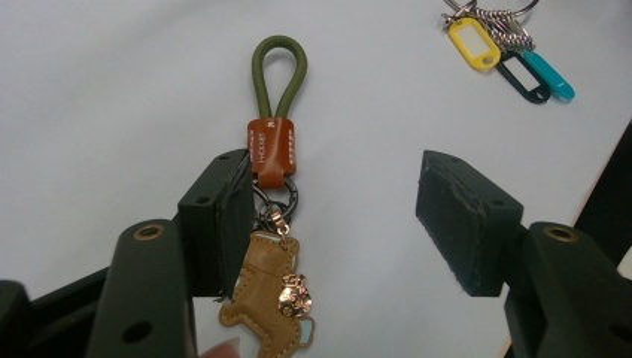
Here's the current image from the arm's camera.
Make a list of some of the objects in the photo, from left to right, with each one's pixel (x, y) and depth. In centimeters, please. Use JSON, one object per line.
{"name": "brown leather keychain", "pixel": [270, 299], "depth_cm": 14.5}
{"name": "key tag ring", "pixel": [520, 64], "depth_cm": 23.6}

